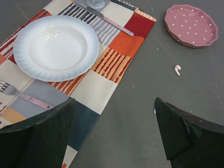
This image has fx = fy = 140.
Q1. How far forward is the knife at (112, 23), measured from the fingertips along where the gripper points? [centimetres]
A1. 35.9 centimetres

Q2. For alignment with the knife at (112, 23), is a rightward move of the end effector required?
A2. nope

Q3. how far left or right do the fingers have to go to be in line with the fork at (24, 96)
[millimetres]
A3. left: 213 millimetres

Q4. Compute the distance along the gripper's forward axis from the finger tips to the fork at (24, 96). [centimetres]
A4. 10.1 centimetres

